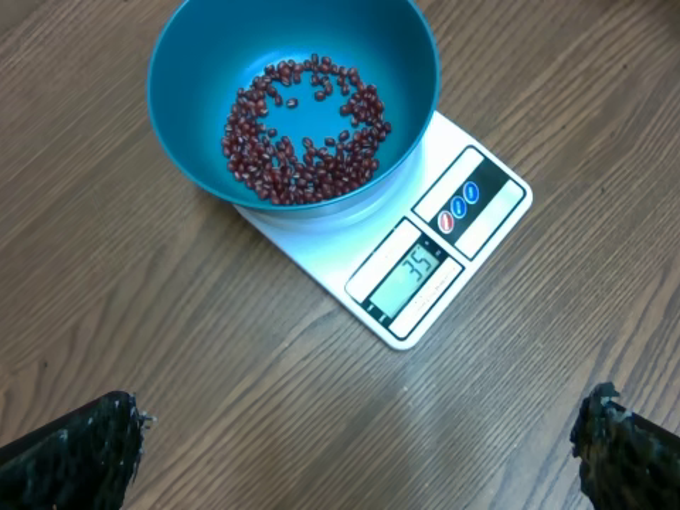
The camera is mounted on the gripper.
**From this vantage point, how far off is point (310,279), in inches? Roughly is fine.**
13

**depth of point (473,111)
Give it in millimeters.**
359

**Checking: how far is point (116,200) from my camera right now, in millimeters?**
365

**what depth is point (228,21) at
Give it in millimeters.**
302

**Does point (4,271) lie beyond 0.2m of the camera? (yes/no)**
yes

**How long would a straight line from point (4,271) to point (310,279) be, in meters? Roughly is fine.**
0.23

